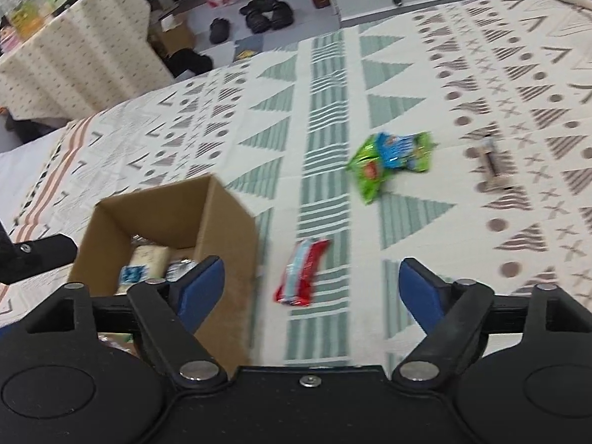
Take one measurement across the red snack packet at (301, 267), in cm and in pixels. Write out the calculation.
Real span ≈ 6.3 cm
Edges: (290, 306), (311, 238)
Apparent span = √((311 - 290)² + (306 - 238)²) = 71 px
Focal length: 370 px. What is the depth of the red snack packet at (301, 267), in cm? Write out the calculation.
Distance from the camera = focal length · real span / apparent span = 370 · 6.3 / 71 = 32.8 cm
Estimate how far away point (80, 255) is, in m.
0.295
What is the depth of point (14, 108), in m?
0.766
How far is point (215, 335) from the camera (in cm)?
23.2
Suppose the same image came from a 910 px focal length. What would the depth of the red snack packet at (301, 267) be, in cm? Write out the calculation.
Distance from the camera = focal length · real span / apparent span = 910 · 6.3 / 71 = 80.7 cm
